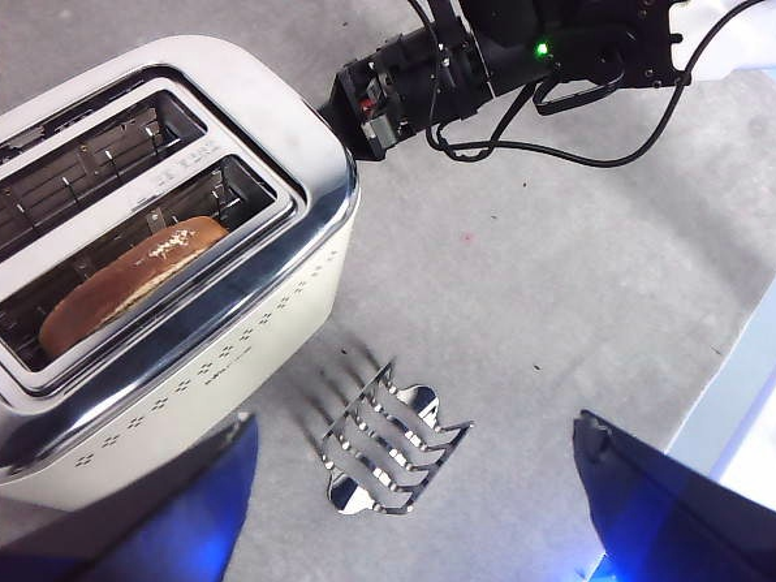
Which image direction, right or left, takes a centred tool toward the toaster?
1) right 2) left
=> 2
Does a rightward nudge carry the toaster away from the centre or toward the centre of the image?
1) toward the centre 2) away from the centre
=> 1
